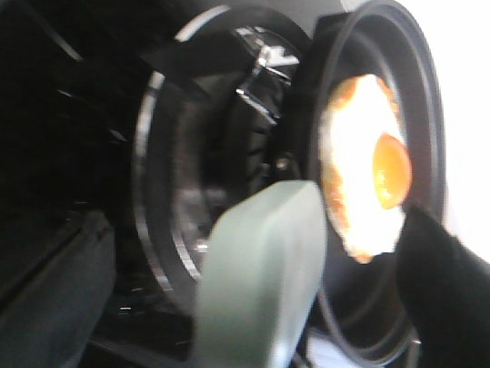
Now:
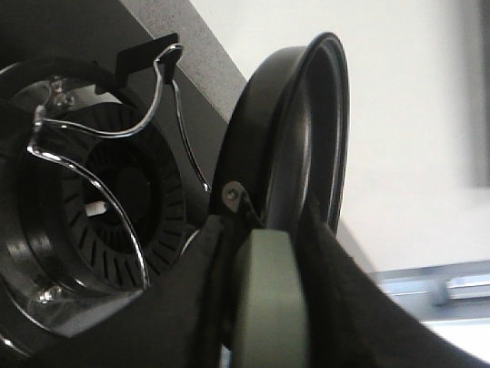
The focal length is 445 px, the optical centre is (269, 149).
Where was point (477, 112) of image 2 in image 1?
out of view
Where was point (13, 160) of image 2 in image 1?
[209, 101]
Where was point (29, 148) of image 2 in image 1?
[239, 91]
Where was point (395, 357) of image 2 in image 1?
on the gripper
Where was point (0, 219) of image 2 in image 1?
[185, 157]
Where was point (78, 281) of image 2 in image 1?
hidden
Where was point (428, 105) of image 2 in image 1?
out of view
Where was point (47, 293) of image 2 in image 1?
[205, 243]
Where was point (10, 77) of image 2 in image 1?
[224, 18]
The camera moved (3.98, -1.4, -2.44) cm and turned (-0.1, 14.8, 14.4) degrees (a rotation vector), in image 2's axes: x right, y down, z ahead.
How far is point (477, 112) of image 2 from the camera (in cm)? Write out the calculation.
Match in image 1: out of view, so can't triangulate
Depth ~ 63.3 cm
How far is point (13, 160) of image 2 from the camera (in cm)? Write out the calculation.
Match in image 1: (209, 101)
Lens distortion: small
Corrected for the turn = (209, 101) rotated by (0.1, -14.8, -14.4) degrees = (75, 129)
Disparity in x = 75 - 13 = 62 px
Pixels from centre = 75 - 269 = -194 px
Depth = (focal length * move right - pixels from centre * move ahead) / disparity = (445 * 3.98 - (-194) * (-2.44)) / 62 = (1771.1 - 473.36) / 62 = 1297.74 / 62 = 20.9 cm
